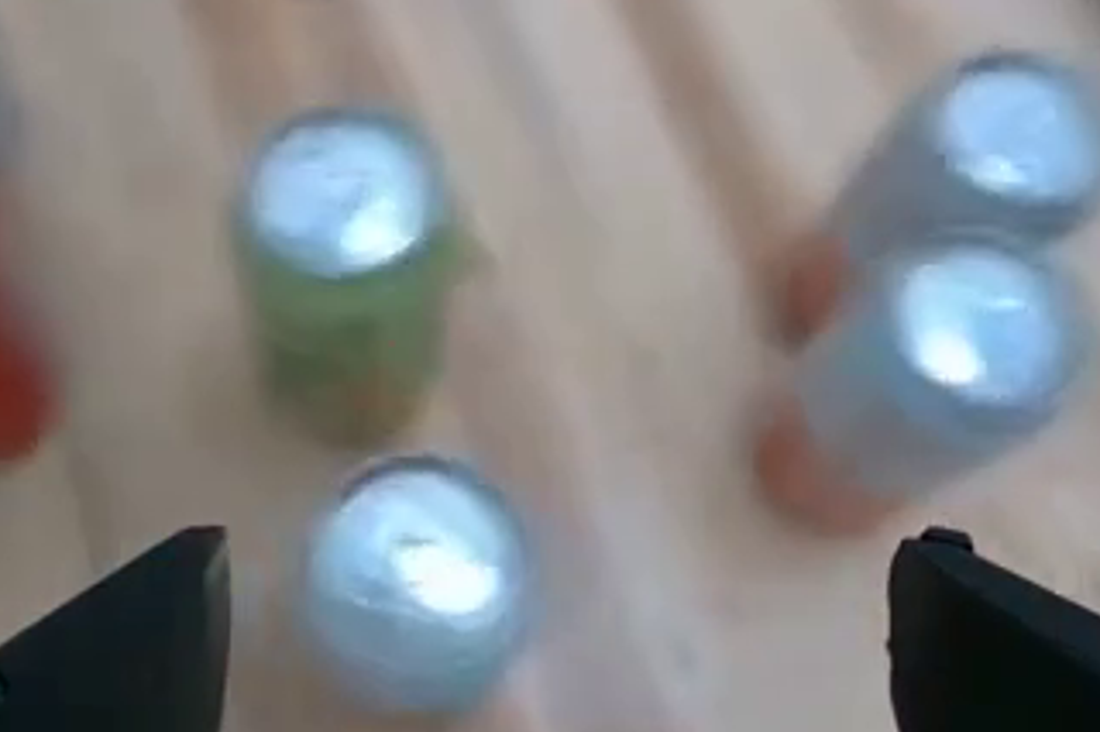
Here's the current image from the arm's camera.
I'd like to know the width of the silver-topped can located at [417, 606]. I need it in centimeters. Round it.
6 cm
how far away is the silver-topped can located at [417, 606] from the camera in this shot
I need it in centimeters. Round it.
27 cm
